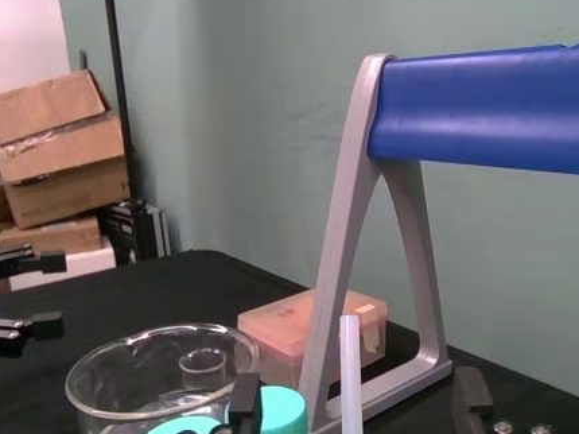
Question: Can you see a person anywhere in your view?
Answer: No, nobody is in view.

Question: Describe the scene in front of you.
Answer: A black-covered table stands by a pale green wall, holding a clear round container, a translucent orange-pink box, some turquoise items and a grey A-shaped frame with a blue cover across its top. Cardboard boxes are stacked in the background on the left. Black gripper-like parts show at the left edge and along the bottom.

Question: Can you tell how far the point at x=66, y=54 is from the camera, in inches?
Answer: 99.9 in

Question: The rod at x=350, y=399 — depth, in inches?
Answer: 7.1 in

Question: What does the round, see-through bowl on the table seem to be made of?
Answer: It seems to be made of clear glass, or possibly clear plastic.

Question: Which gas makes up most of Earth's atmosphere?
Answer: Nitrogen.

